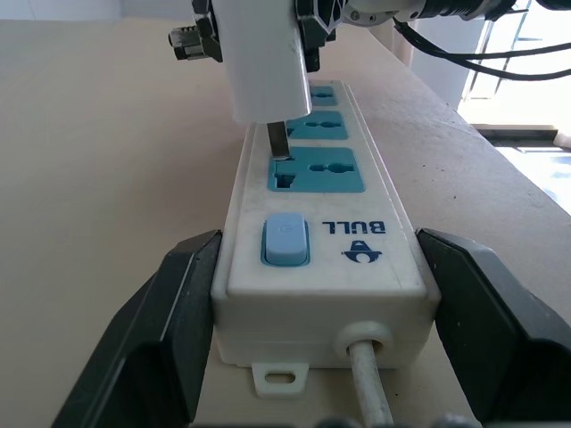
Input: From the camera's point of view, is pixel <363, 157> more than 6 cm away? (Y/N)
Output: Y
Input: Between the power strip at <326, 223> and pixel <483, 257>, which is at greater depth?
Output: Probably the power strip at <326, 223>.
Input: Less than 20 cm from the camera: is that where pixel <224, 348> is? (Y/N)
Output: Y
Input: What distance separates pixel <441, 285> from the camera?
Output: Roughly 9 cm.
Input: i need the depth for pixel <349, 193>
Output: Approximately 12 cm.
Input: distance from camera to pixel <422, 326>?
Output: I'd estimate 9 cm.
